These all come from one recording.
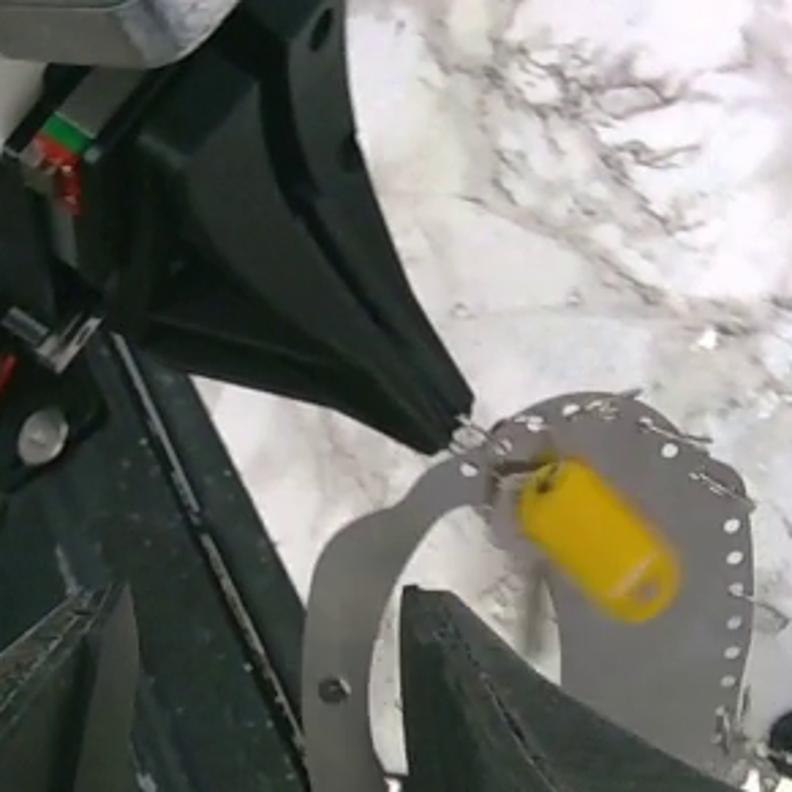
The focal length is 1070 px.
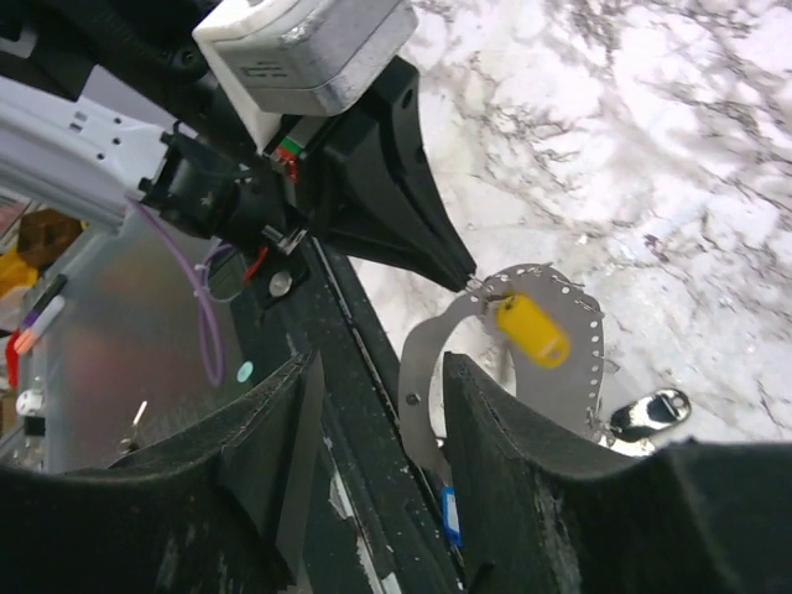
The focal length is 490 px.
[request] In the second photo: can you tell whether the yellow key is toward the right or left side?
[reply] right
